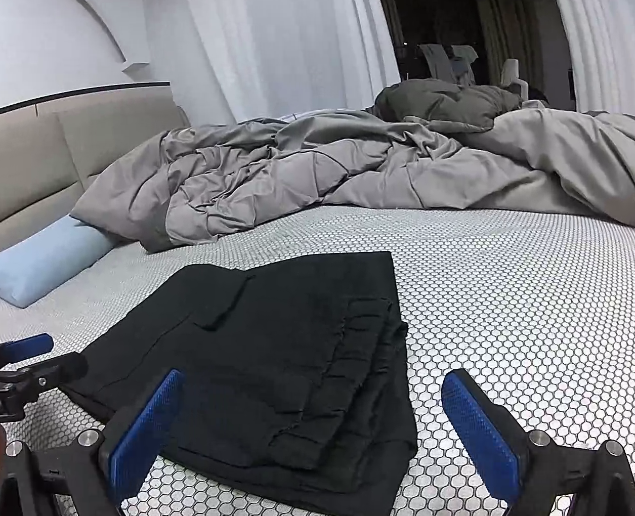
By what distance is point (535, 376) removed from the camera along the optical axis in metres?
0.193

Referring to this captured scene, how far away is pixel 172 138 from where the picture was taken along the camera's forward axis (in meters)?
1.016

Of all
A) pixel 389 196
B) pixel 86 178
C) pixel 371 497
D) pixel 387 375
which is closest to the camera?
pixel 371 497

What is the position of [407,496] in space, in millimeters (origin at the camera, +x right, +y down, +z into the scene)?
(53, 135, 135)

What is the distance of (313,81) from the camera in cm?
207.5

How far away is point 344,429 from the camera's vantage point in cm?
16.3

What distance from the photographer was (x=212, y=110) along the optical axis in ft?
7.794

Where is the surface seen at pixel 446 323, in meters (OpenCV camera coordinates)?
(0.128, 0.063, 0.285)

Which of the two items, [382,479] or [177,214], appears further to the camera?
[177,214]

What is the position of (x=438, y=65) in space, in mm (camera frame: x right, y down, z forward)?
(1523, -2453, 3175)

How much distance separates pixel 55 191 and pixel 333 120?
131.0cm

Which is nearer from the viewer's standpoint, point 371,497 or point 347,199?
point 371,497

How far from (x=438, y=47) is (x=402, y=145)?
3660mm

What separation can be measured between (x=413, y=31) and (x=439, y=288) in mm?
4356

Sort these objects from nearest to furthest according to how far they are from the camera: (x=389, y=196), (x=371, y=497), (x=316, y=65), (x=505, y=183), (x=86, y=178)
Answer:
(x=371, y=497) < (x=505, y=183) < (x=389, y=196) < (x=86, y=178) < (x=316, y=65)

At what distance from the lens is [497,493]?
0.057m

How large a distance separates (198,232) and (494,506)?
2.484ft

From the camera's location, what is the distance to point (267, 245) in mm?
614

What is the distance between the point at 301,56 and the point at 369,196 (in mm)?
1900

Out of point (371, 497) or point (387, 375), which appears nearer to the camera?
point (371, 497)

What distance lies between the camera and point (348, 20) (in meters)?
1.728

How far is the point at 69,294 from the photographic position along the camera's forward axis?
0.585 m

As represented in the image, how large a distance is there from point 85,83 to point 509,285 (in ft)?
8.588
